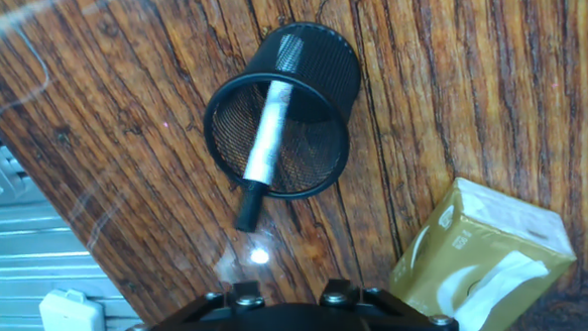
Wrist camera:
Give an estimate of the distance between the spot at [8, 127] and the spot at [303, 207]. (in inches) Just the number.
11.7
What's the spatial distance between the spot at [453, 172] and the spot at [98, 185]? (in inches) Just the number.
13.6
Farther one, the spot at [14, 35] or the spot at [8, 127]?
spot at [8, 127]
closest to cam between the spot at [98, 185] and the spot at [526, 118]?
spot at [526, 118]
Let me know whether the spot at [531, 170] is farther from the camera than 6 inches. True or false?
true
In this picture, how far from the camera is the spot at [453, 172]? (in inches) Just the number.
14.5
